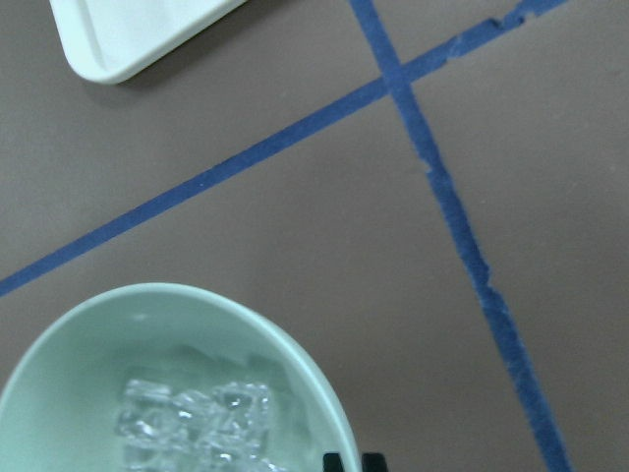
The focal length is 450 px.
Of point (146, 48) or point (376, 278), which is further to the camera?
point (146, 48)

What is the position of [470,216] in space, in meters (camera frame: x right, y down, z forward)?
(0.068, -0.008, 0.201)

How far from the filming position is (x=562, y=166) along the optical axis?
19.0 cm

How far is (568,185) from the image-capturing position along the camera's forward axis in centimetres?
18.9

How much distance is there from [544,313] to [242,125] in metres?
0.17

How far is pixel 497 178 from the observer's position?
19.8 cm

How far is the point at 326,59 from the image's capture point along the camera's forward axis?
229 millimetres

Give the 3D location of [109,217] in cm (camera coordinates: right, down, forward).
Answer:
(-12.2, -1.0, 26.8)

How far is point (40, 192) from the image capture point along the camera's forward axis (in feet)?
0.94

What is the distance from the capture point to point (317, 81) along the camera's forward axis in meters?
0.23

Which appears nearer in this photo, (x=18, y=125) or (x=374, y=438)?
(x=374, y=438)

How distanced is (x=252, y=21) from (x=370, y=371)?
0.19 meters

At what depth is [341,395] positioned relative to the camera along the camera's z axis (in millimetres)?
215

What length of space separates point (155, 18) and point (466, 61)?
0.18 m

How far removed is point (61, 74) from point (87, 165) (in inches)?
2.58

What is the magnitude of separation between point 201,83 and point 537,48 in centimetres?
16.9

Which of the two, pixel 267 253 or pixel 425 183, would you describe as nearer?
pixel 425 183

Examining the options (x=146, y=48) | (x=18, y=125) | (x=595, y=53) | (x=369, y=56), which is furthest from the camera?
(x=18, y=125)

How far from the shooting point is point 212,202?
0.25 m

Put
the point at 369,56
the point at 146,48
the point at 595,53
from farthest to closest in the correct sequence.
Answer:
the point at 146,48 > the point at 369,56 > the point at 595,53

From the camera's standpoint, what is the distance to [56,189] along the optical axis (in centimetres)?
28.4

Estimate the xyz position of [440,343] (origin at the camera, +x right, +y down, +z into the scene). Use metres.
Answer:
(0.055, 0.048, 0.202)

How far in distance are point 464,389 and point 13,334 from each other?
0.27 m
